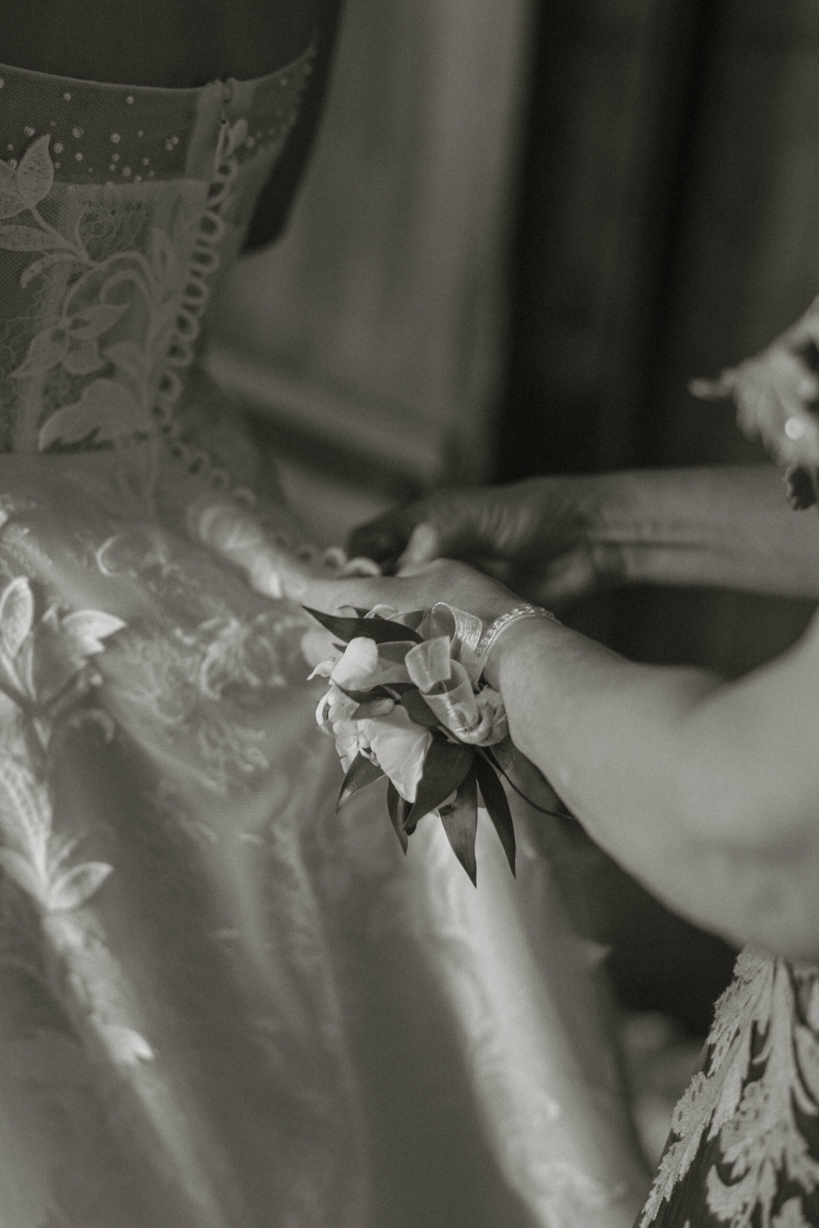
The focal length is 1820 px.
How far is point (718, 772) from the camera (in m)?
0.80
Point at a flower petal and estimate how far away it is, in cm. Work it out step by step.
Position in the image: (399, 749)
Edges: (387, 715), (414, 799)
Size in the image = √((414 - 387)² + (799 - 715)²) = 88 px
Real size ≈ 4.6 cm
Distance = focal length × real size / size in the image = 1820 × 4.6 / 88 = 95.1 cm
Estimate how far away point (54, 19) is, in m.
0.98
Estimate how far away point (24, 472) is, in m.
1.08
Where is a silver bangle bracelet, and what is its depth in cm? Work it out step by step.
Position in the image: (504, 626)
Edges: (477, 654), (540, 606)
Size in the image = √((540 - 477)² + (654 - 606)²) = 79 px
Real size ≈ 4.2 cm
Distance = focal length × real size / size in the image = 1820 × 4.2 / 79 = 96.8 cm
